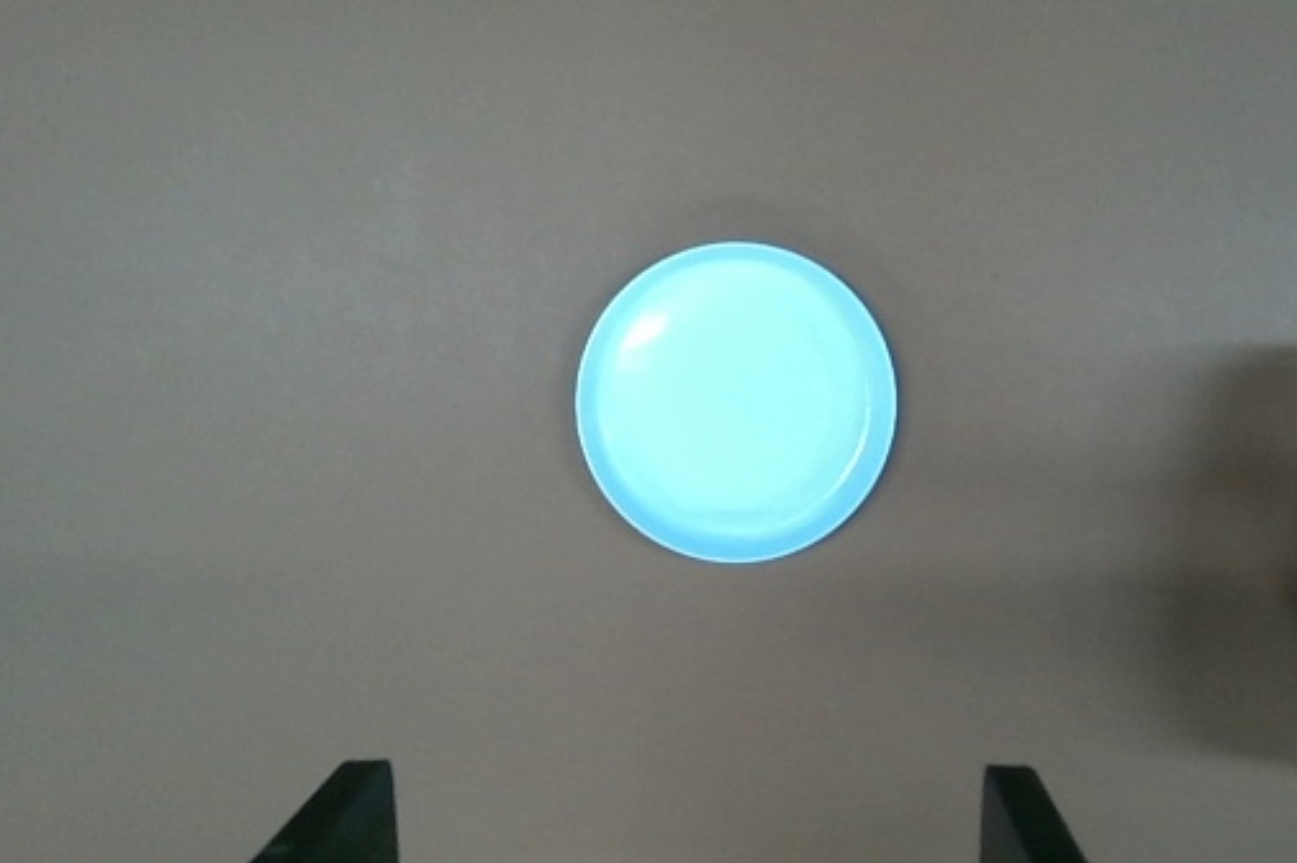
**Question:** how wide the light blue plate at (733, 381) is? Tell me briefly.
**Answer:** The light blue plate at (733, 381) measures 18.6 centimeters across.

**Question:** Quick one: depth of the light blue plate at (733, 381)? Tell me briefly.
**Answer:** The light blue plate at (733, 381) lies at roughly 59.0 centimeters from the camera.

